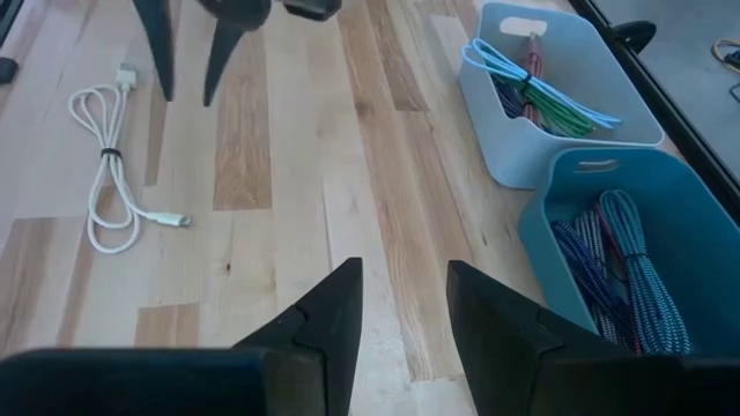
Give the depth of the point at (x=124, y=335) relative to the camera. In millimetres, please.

Estimated at 250 mm.

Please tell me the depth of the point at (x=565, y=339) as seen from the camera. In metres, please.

Depth: 0.061 m.

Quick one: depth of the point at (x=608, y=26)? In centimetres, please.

About 54.1 cm from the camera.

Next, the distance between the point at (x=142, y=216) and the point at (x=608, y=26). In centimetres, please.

The distance is about 64.1 cm.

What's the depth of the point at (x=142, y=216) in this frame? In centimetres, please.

Close to 29.7 cm.

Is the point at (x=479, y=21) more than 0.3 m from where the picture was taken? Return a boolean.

True

